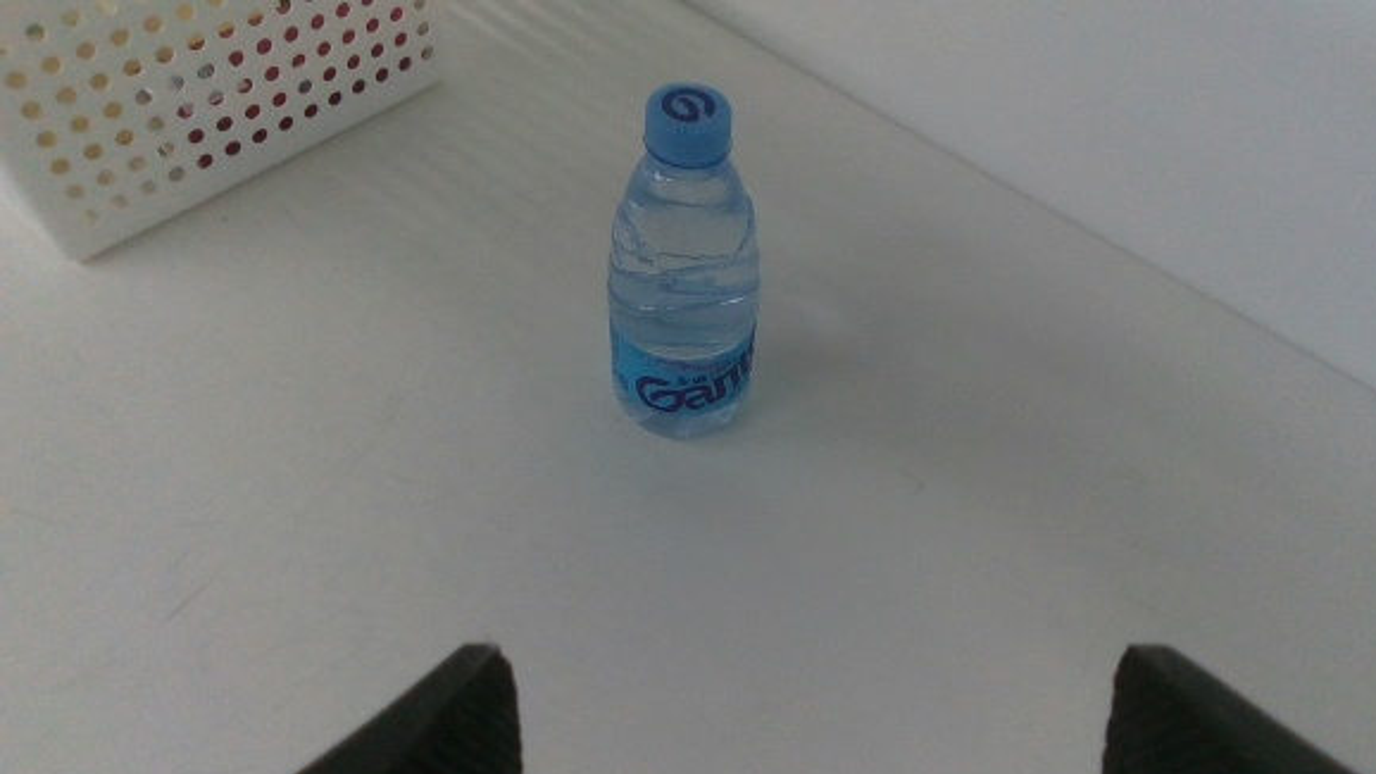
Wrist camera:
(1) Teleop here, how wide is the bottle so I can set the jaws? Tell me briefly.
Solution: Approximately 6.0 centimetres.
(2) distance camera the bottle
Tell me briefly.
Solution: Looks like 42.1 centimetres.
